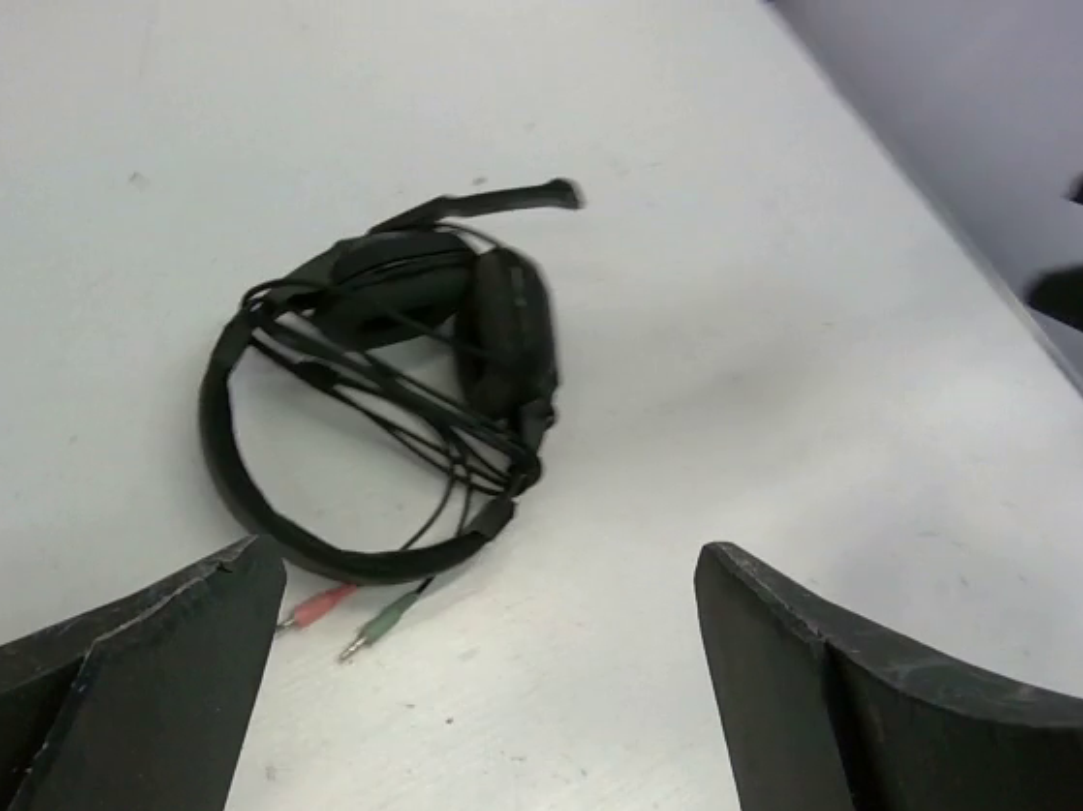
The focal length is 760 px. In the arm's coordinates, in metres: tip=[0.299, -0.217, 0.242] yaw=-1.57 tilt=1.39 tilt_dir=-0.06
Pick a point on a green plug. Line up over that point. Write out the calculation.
Green plug: pixel (378, 624)
Going straight down, the gripper lands at: (347, 736)
Gap right in the image ≈ 0.008 m
Gap up in the image ≈ 0.052 m
Image right, in the arm's axes = (cos(yaw), sin(yaw)) = (cos(-1.57), sin(-1.57)) = (0.001, -1.000)
Image up, in the arm's axes = (-sin(yaw), cos(yaw)) = (1.000, 0.001)
Move = gap right × image right + gap up × image up = 0.008 × (0.001, -1.000) + 0.052 × (1.000, 0.001) = (0.052, -0.008) m
Goal = tip + move = (0.299, -0.217) + (0.052, -0.008) = (0.351, -0.225) m
Distance to move = √(0.052² + (-0.008)²) = 0.053 m
Lined up already (within 0.02 m)? 0.053 ≥ 0.02, so no
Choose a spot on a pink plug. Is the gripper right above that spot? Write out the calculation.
Pink plug: pixel (314, 610)
Going straight down, the gripper lands at: (347, 736)
Gap right in the image ≈ -0.022 m
Gap up in the image ≈ 0.055 m
Image right, in the arm's axes = (cos(yaw), sin(yaw)) = (cos(-1.57), sin(-1.57)) = (0.001, -1.000)
Image up, in the arm's axes = (-sin(yaw), cos(yaw)) = (1.000, 0.001)
Move = gap right × image right + gap up × image up = -0.022 × (0.001, -1.000) + 0.055 × (1.000, 0.001) = (0.055, 0.022) m
Goal = tip + move = (0.299, -0.217) + (0.055, 0.022) = (0.354, -0.195) m
Distance to move = √(0.055² + 0.022²) = 0.059 m
Lined up (within 0.02 m)? 0.059 ≥ 0.02, so no
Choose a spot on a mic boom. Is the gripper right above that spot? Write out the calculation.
Mic boom: pixel (489, 198)
Going straight down, the gripper lands at: (347, 736)
Gap right in the image ≈ 0.049 m
Gap up in the image ≈ 0.326 m
Image right, in the arm's axes = (cos(yaw), sin(yaw)) = (cos(-1.57), sin(-1.57)) = (0.001, -1.000)
Image up, in the arm's axes = (-sin(yaw), cos(yaw)) = (1.000, 0.001)
Move = gap right × image right + gap up × image up = 0.049 × (0.001, -1.000) + 0.326 × (1.000, 0.001) = (0.326, -0.049) m
Goal = tip + move = (0.299, -0.217) + (0.326, -0.049) = (0.625, -0.266) m
Distance to move = √(0.326² + (-0.049)²) = 0.330 m
Lined up (within 0.02 m)? 0.330 ≥ 0.02, so no
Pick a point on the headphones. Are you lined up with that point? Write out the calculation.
Headphones: pixel (392, 368)
Going straight down, the gripper lands at: (347, 736)
Gap right in the image ≈ 0.000 m
Gap up in the image ≈ 0.186 m
Image right, in the arm's axes = (cos(yaw), sin(yaw)) = (cos(-1.57), sin(-1.57)) = (0.001, -1.000)
Image up, in the arm's axes = (-sin(yaw), cos(yaw)) = (1.000, 0.001)
Move = gap right × image right + gap up × image up = 0.000 × (0.001, -1.000) + 0.186 × (1.000, 0.001) = (0.186, 0.000) m
Goal = tip + move = (0.299, -0.217) + (0.186, 0.000) = (0.485, -0.217) m
Distance to move = √(0.186² + 0.000²) = 0.186 m
Lined up (within 0.02 m)? 0.186 ≥ 0.02, so no
